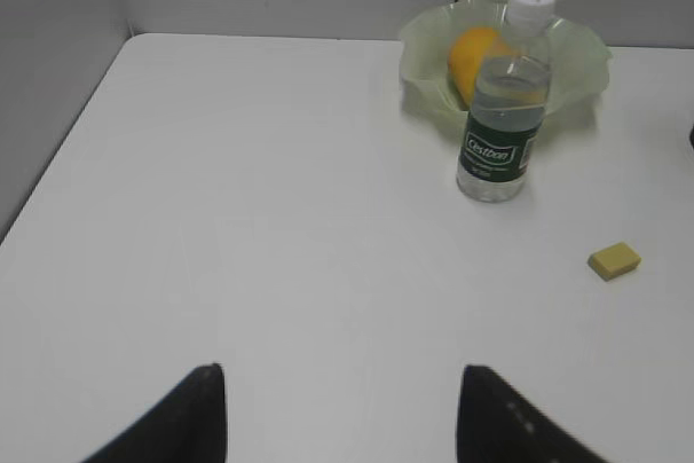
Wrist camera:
After spinning the image a half circle, would the yellow eraser lie left or right of centre?
A) right B) left
Answer: B
Is the horizontal gap from the yellow eraser to the right edge bigger than half the image width?
A) yes B) no
Answer: B
Which of the bottle at <514, 75> or the yellow eraser would a wiper moving upward from the image's bottom border reach sooner?
A) the bottle B) the yellow eraser
Answer: B
